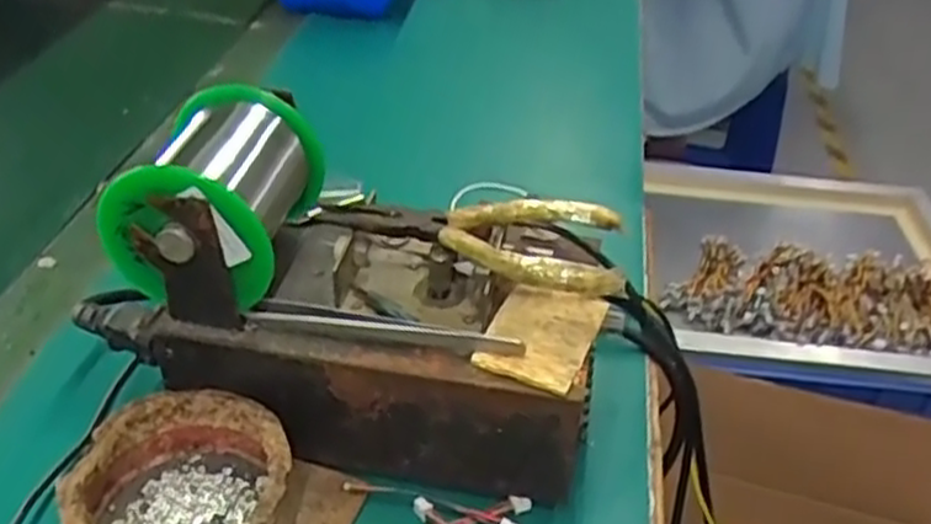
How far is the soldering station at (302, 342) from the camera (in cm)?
39.0
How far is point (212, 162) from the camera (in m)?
0.338
